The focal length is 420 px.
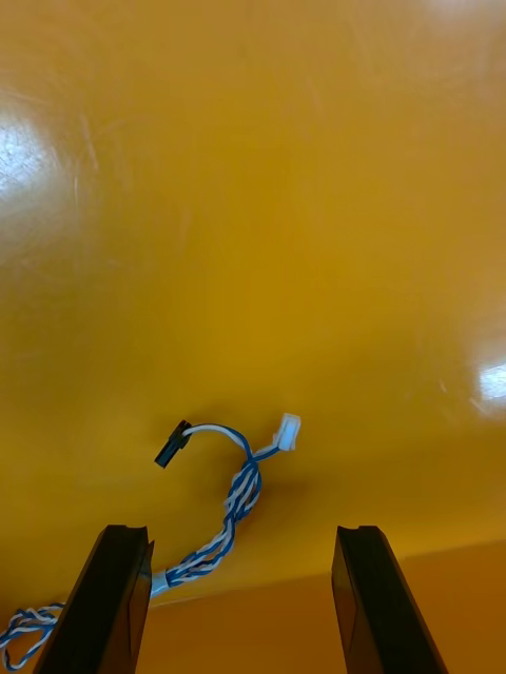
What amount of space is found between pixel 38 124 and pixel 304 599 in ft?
0.515

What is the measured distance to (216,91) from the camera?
0.080 m

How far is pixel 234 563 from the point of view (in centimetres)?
14.2

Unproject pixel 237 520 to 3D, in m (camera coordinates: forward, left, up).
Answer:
(0.131, 0.002, -0.058)

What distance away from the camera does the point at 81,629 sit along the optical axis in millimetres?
73

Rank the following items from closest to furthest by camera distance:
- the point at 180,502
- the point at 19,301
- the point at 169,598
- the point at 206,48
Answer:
the point at 206,48
the point at 19,301
the point at 180,502
the point at 169,598

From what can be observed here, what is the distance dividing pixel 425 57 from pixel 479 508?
0.121 metres

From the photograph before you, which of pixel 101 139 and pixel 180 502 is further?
pixel 180 502

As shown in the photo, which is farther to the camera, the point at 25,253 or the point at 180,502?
the point at 180,502

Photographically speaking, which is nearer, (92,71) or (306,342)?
(92,71)

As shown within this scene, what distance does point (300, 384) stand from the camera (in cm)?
10.9

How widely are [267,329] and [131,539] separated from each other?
0.190 ft

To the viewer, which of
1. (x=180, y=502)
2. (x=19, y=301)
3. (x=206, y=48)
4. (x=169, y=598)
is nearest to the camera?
(x=206, y=48)

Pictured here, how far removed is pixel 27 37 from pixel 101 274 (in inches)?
1.84

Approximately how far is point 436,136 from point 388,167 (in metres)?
0.010

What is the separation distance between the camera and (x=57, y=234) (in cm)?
9.4

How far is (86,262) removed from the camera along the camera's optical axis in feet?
0.316

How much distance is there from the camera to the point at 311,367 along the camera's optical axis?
106 mm

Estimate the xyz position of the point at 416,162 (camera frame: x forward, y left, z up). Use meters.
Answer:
(0.084, -0.035, 0.035)

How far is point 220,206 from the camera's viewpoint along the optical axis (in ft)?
0.293

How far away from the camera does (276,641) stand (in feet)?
0.437

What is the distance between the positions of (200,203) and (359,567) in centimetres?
8.5

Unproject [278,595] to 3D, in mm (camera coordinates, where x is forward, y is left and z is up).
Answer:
(144, -12, -90)
